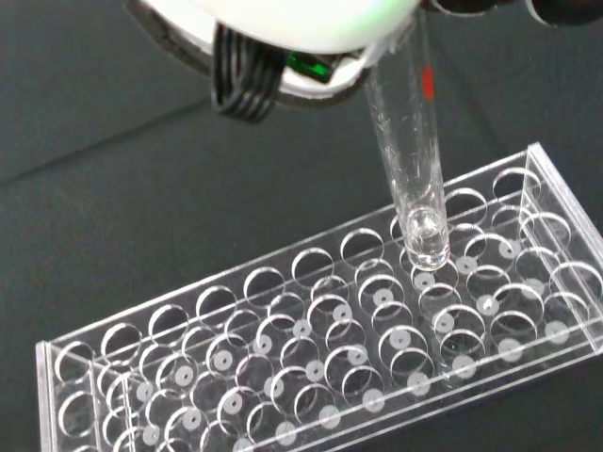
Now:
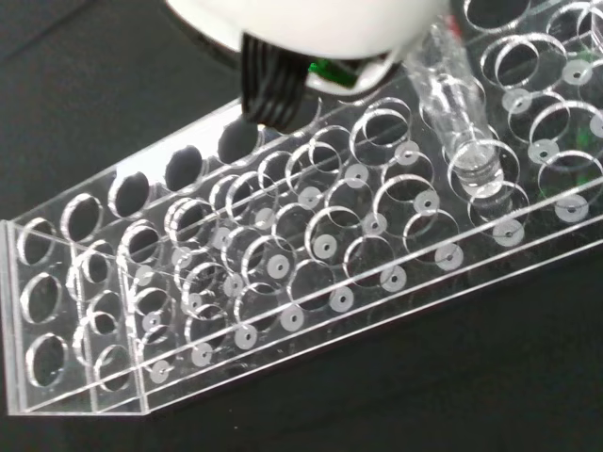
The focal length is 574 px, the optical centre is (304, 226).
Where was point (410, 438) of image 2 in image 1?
out of view
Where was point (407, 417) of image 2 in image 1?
out of view
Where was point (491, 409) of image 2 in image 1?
out of view
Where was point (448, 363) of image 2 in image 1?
out of view
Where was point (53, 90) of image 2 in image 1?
[51, 217]
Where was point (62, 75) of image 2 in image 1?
[62, 205]
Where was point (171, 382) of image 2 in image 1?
out of view
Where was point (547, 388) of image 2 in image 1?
out of view
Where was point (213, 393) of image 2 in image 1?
out of view
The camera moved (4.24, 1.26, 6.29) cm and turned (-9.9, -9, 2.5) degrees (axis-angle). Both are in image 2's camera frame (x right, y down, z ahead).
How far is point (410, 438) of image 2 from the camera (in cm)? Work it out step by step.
Same point in image 1: out of view, so can't triangulate
Depth: about 21.8 cm
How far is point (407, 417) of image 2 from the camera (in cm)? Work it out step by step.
Same point in image 1: out of view, so can't triangulate
Depth: about 22.1 cm
